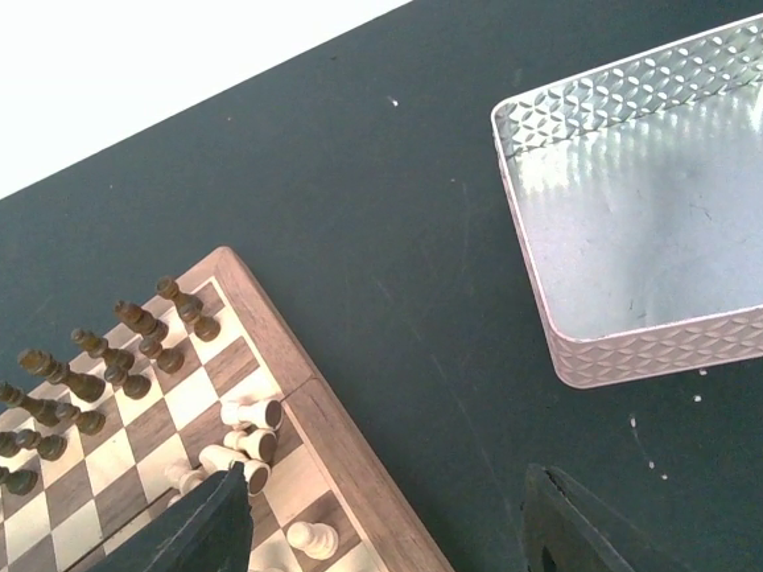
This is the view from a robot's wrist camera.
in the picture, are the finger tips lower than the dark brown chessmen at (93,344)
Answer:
Yes.
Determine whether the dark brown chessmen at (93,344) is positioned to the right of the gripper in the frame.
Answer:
No.
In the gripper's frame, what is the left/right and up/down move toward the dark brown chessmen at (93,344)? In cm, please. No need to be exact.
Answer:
18 cm left; 8 cm down.
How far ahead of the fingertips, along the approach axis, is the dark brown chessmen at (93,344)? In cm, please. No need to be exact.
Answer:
20 cm.
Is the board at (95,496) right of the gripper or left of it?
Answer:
Left.
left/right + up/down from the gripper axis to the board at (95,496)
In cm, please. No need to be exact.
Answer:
16 cm left; 15 cm down.
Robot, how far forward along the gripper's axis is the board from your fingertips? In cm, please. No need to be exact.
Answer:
15 cm.
